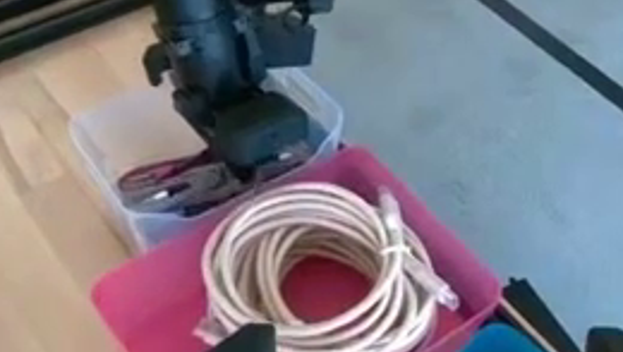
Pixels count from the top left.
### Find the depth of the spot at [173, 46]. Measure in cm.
Roughly 57.3 centimetres.

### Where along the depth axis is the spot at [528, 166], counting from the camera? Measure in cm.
The camera is 187.7 centimetres from the spot at [528, 166].

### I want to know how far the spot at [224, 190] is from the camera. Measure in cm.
Somewhere near 67.9 centimetres.

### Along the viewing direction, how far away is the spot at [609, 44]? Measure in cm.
Its depth is about 219.6 centimetres.

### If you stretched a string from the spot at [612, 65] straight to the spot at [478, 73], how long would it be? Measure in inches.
Roughly 15.5 inches in a straight line.

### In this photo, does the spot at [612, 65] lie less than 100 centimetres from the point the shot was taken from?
no

